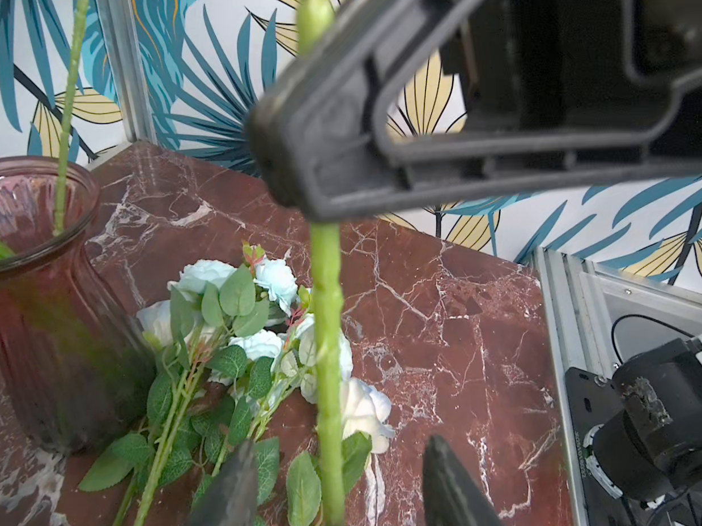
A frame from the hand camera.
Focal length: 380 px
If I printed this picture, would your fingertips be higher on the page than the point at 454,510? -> yes
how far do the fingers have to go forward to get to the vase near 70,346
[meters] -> approx. 0.139 meters
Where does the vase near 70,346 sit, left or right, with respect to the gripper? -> left
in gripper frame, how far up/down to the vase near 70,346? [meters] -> 0.094 meters down
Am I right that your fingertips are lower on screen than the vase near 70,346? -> yes
